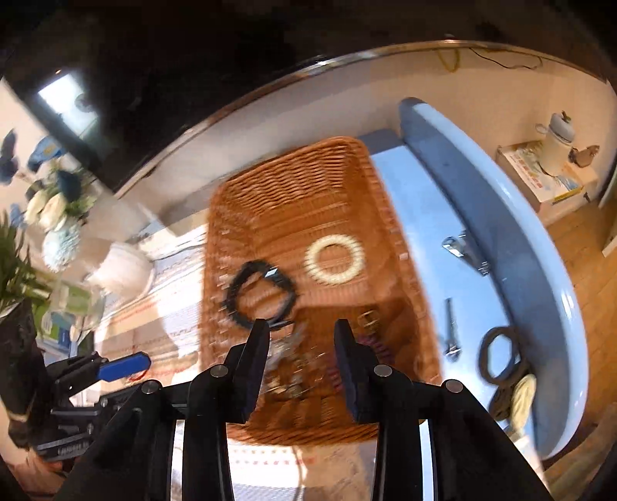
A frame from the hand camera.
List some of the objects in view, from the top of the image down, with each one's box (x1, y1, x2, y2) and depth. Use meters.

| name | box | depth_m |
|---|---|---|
| brown wicker basket | [201, 137, 441, 445] | 0.305 |
| white flower pot | [89, 242, 155, 300] | 0.314 |
| black wristband | [223, 260, 297, 331] | 0.202 |

